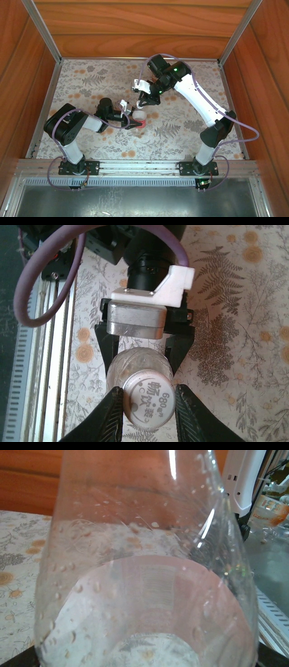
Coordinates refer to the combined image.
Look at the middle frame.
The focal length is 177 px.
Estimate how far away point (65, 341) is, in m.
0.38
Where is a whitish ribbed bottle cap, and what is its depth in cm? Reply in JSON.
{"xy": [149, 400], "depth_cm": 9.2}
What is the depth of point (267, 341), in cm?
33.3
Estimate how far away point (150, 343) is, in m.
0.36
